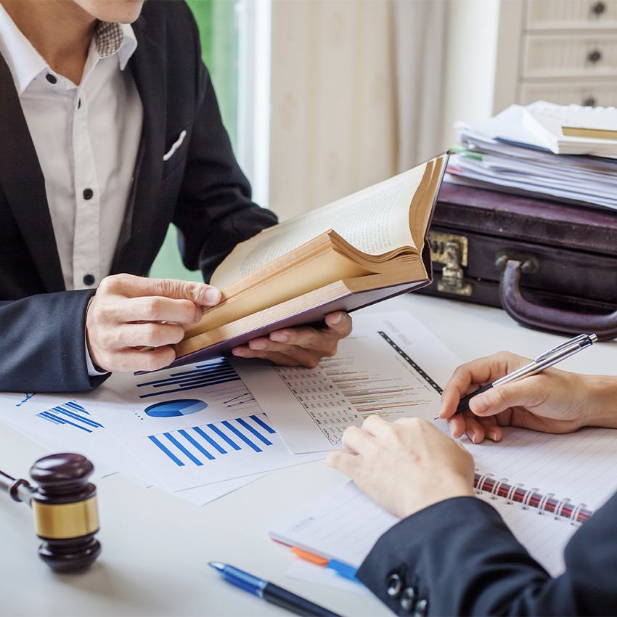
### depth of the book page near <342, 215>
[1] 46.7 inches
[2] 28.3 inches
[1]

### need distance the lined notebook page near <369, 521> to the book page near <342, 215>
[1] 8.1 inches
[2] 26.2 inches
[3] 14.5 inches
[3]

### between the briefcase latch near <451, 262> and the open book near <321, 263> which is further from camera
[1] the briefcase latch
[2] the open book
[1]

### What is the distance between the camera and the silver ballpoint pen near <536, 366>?
[1] 145.4 inches
[2] 21.5 inches
[3] 40.7 inches
[4] 76.9 inches
[3]

